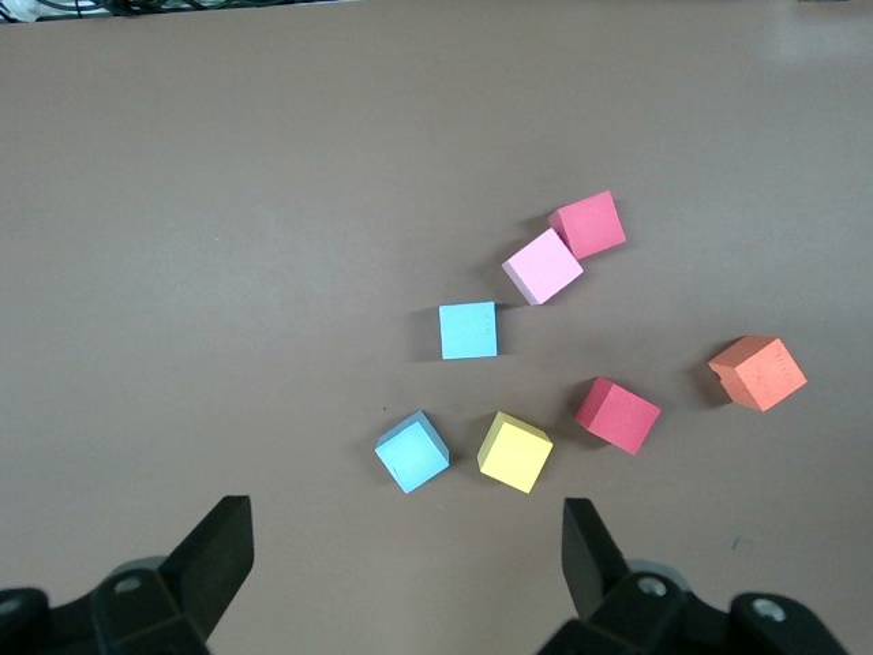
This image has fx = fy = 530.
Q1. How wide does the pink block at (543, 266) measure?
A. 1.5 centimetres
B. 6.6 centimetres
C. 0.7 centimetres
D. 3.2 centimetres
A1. B

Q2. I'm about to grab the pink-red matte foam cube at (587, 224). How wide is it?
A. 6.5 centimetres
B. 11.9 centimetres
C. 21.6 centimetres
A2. A

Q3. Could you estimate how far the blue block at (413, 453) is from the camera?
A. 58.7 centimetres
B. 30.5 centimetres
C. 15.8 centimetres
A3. A

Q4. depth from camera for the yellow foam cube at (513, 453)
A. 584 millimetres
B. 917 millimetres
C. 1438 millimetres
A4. A

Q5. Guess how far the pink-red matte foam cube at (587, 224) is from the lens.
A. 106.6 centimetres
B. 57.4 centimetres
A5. B

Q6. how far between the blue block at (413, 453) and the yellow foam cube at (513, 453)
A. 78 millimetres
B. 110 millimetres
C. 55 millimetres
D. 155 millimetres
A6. B

